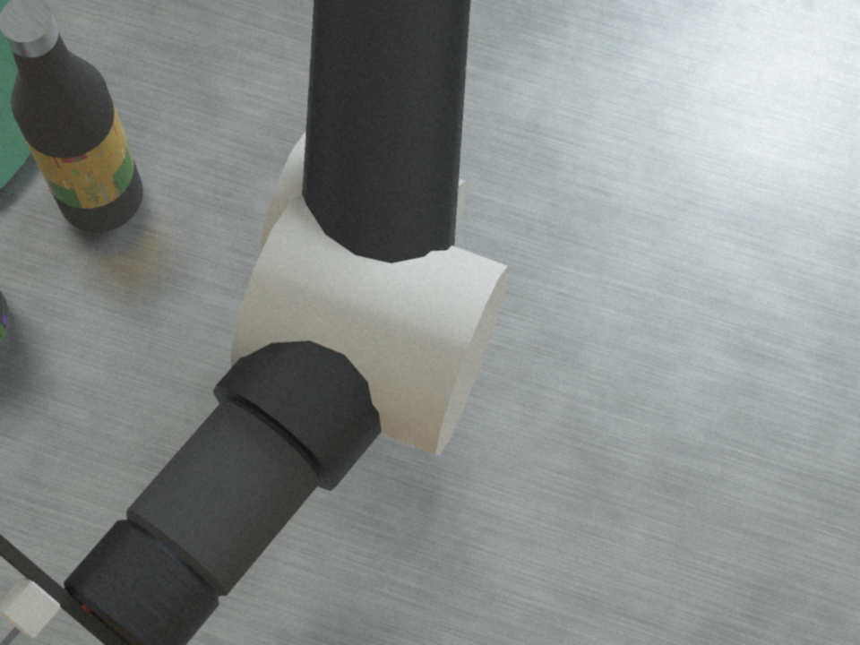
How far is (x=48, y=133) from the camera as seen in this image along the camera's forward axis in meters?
0.995

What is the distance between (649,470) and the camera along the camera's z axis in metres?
1.071

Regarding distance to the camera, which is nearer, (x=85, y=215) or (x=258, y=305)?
(x=258, y=305)

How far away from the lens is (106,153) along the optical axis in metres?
1.039

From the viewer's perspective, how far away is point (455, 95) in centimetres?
72.3

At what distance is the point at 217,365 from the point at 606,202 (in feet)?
0.958

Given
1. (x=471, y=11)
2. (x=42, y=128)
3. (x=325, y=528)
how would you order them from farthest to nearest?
(x=471, y=11) > (x=325, y=528) > (x=42, y=128)

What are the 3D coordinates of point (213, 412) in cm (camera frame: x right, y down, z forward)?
(-9.5, 3.9, 71.3)

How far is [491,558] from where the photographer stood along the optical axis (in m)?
1.049

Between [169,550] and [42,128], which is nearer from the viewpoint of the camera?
[169,550]

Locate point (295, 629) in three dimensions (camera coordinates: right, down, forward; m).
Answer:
(-0.085, 0.194, 1.033)

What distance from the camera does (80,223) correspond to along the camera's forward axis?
111.8 cm

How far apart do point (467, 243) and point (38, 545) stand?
35.0 centimetres

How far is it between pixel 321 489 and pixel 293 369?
0.377 metres

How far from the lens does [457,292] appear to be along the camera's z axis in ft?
2.306

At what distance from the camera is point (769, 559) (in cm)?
105.0

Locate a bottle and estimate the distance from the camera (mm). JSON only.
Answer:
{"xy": [69, 123], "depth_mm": 990}

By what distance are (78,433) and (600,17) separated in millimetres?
478
